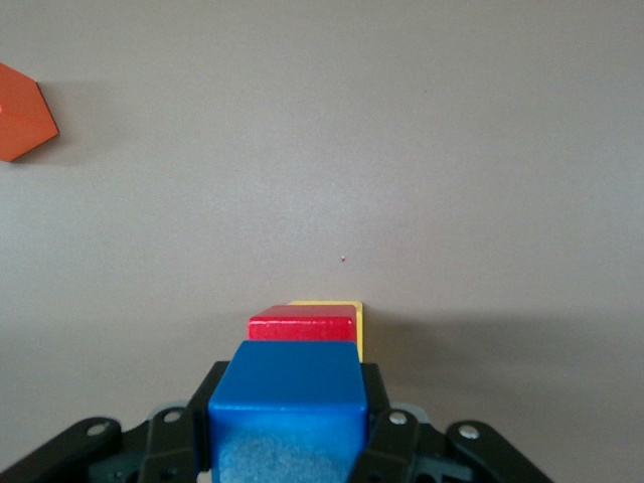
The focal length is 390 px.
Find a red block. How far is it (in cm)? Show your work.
Position in the image: (280, 322)
Edge pixels: (249, 323), (355, 323)
Size in pixels = 355 − 249 = 106 px
True size ≈ 5.0 cm
Depth = focal length × true size / size in pixels = 390 × 5.0 / 106 = 18.4 cm
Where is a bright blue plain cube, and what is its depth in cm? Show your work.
Position in the image: (287, 407)
Edge pixels: (208, 412), (366, 412)
Size in pixels = 366 − 208 = 158 px
True size ≈ 4.9 cm
Depth = focal length × true size / size in pixels = 390 × 4.9 / 158 = 12.1 cm
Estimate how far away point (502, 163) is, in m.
0.266
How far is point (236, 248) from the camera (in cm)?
28.5
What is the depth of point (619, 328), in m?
0.253
